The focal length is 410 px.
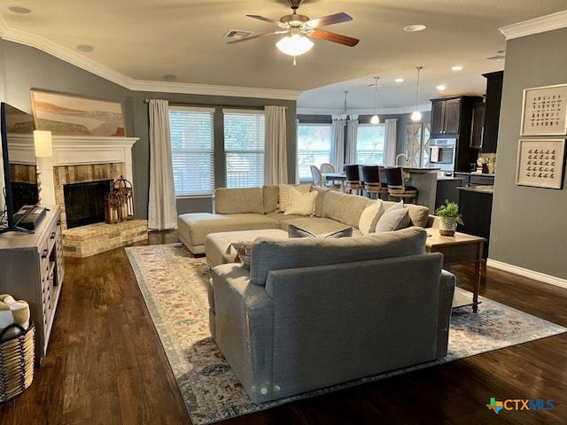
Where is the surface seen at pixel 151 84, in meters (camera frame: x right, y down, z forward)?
(-2.19, -2.11, 6.80)

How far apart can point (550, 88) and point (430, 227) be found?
1897mm

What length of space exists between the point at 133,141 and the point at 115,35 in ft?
7.39

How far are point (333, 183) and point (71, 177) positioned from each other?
553cm

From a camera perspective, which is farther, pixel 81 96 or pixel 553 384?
pixel 81 96

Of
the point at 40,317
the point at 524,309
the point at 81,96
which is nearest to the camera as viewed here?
the point at 40,317

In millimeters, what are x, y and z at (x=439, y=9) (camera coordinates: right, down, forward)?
(1329, -1728, 3498)

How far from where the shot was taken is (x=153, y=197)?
7039 millimetres

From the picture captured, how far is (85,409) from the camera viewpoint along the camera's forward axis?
2152 millimetres

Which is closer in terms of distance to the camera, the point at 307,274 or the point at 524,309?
the point at 307,274

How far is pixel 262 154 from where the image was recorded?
796 centimetres

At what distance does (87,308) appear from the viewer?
3.52m

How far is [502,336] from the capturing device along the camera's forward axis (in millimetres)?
3018

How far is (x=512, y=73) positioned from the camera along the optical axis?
4410mm

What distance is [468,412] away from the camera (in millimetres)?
2143

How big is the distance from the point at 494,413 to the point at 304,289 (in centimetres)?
118

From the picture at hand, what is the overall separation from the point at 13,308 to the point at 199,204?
540 centimetres

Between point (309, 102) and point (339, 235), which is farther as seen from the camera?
point (309, 102)

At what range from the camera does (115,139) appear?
5.98 meters

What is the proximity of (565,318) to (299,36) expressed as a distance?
3.14 m

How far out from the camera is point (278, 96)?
7.82m

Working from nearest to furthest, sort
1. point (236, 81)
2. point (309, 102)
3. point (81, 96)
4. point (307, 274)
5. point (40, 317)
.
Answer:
1. point (307, 274)
2. point (40, 317)
3. point (81, 96)
4. point (236, 81)
5. point (309, 102)

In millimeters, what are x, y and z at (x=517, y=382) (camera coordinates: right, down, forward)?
(1380, 1004, 2424)
